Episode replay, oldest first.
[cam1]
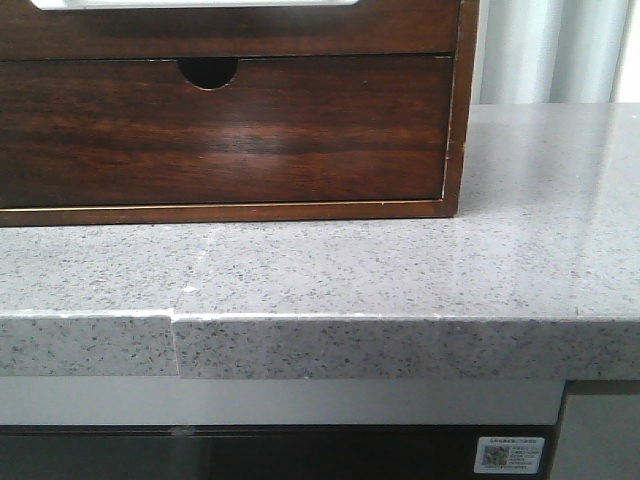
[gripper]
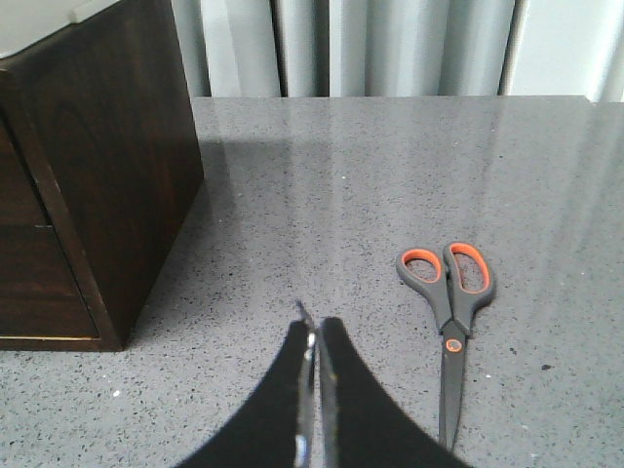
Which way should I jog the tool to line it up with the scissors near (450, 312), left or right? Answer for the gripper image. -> Right
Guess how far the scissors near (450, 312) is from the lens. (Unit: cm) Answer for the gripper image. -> Approx. 35.8 cm
